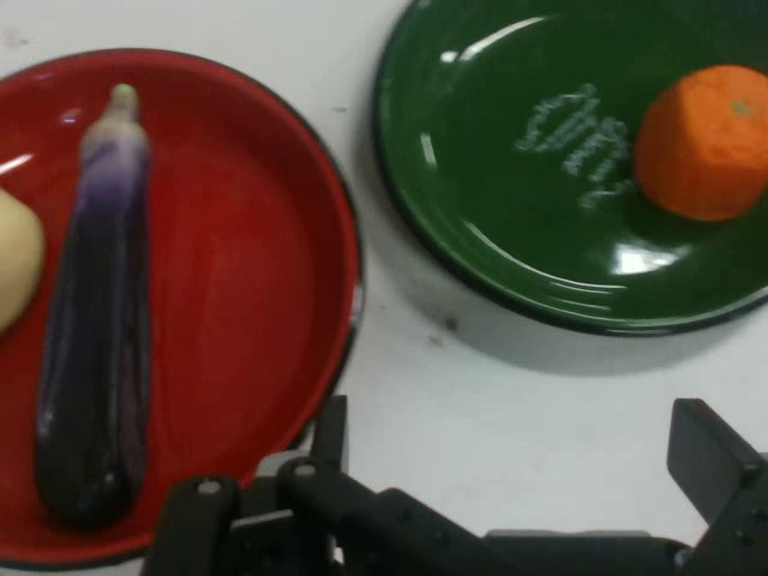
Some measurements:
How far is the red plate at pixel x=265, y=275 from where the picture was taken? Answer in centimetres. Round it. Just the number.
35
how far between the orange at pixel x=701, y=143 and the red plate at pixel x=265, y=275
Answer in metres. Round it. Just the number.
0.20
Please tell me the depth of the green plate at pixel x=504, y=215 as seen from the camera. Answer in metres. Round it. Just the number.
0.35
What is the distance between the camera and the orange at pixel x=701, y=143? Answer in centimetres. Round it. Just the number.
32
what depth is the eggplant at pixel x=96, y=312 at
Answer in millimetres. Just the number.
316
